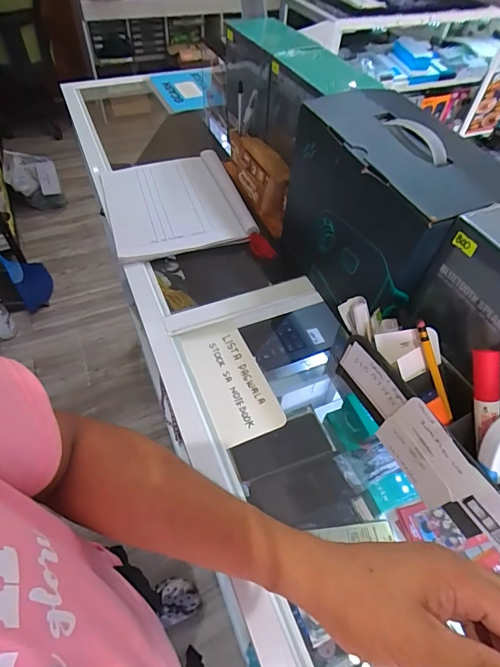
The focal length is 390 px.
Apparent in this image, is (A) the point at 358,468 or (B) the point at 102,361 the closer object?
(A) the point at 358,468

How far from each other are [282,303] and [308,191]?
0.488ft

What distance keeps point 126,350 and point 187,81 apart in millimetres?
1099

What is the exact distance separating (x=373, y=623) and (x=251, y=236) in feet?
1.61

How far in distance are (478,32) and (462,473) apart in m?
2.57

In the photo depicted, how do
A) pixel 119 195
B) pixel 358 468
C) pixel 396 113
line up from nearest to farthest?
pixel 396 113 < pixel 358 468 < pixel 119 195

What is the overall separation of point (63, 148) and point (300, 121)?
6.795 feet

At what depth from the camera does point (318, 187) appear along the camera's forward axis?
1.563 feet

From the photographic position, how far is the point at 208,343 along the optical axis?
492 millimetres

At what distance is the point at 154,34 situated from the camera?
1947 mm

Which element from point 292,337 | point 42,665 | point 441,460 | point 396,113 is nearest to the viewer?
point 42,665

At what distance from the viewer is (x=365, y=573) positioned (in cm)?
23.5

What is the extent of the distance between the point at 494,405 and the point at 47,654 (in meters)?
0.34

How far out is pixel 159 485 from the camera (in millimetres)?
310

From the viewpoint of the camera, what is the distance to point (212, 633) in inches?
45.18

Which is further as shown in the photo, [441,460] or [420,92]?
[420,92]

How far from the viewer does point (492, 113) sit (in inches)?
74.32

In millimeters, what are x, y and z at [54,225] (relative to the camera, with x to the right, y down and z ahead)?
(-1015, -558, 1995)

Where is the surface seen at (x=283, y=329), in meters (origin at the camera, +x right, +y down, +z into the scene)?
(0.069, -0.008, 0.786)

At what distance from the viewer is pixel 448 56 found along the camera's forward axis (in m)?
1.65

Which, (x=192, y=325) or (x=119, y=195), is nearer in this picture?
(x=192, y=325)

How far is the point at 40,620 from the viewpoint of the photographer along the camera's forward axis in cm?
19.5

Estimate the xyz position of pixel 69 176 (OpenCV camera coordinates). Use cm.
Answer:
(-99.6, -86.8, 212.6)
